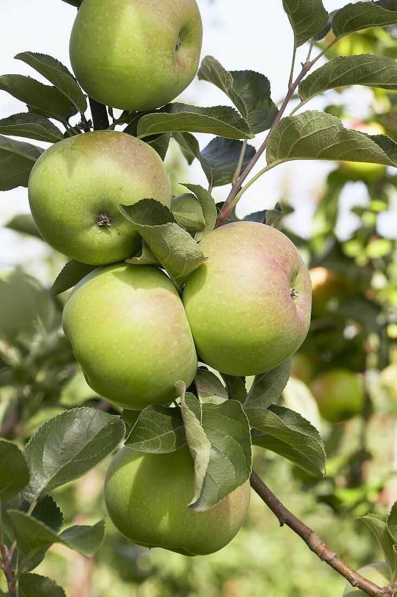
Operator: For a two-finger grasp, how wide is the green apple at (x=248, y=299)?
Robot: Roughly 0.077 metres
